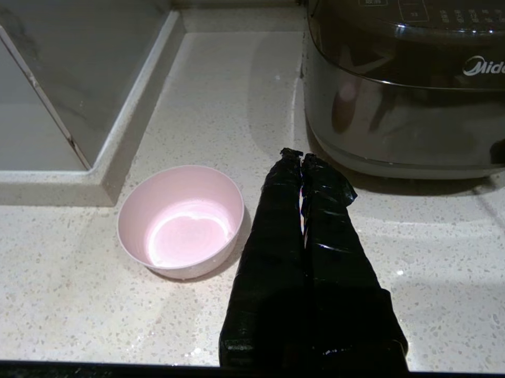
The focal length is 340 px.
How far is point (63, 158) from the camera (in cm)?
34.5
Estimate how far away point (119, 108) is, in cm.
42.1
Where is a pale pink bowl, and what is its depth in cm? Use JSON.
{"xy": [181, 213], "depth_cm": 36.9}
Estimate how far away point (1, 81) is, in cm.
27.7
